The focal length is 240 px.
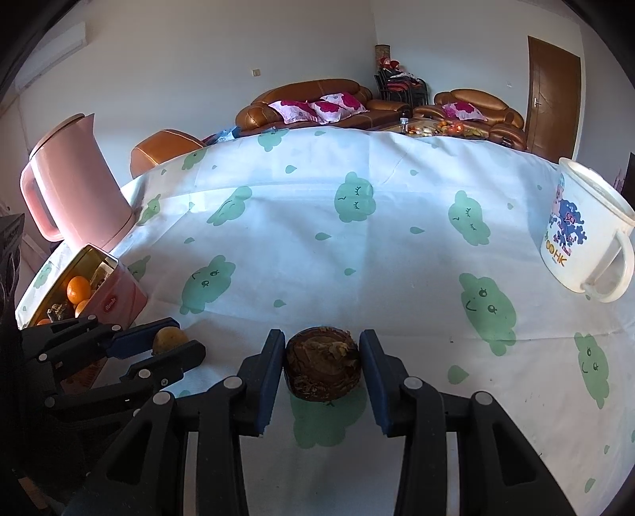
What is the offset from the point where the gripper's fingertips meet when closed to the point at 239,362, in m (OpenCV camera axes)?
(-0.052, 0.019, 0.010)

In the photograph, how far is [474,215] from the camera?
0.21 metres

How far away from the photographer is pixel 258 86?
2087 millimetres

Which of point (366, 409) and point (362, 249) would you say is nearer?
point (366, 409)

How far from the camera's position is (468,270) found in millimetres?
166

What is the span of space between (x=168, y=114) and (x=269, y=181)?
7.843 ft

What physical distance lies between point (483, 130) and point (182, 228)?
10.033 feet

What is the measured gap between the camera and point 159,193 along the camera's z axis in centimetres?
31.8

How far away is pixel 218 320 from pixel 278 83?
3092 mm

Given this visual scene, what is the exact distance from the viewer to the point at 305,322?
0.15 metres

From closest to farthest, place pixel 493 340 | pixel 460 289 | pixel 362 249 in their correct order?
pixel 493 340
pixel 460 289
pixel 362 249

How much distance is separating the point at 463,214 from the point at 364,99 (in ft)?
11.17

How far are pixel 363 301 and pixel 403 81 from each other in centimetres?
399.6

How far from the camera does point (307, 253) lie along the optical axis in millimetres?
202

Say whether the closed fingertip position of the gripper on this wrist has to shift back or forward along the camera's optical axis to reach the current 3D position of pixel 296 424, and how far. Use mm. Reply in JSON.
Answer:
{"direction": "back", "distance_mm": 19}

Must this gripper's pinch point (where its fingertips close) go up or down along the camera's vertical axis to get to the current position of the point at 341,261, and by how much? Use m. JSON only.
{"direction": "up", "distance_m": 0.046}

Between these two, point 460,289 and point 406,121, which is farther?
point 406,121

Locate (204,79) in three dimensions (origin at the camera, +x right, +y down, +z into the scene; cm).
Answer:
(-115.8, -194.4, 165.3)

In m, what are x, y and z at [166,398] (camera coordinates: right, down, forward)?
(-0.052, 0.043, 0.063)

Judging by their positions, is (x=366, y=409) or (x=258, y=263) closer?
(x=366, y=409)

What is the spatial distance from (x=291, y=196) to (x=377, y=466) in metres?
0.26

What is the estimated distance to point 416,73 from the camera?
2.73 meters

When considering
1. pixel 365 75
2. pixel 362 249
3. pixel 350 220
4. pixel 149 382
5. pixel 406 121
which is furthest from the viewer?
pixel 365 75

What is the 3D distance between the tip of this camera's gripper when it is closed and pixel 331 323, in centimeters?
2.4

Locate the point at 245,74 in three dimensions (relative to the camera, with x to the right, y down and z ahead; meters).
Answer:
(-0.820, -2.166, 1.897)

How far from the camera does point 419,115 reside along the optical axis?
248.6 centimetres

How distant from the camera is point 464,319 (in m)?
0.14
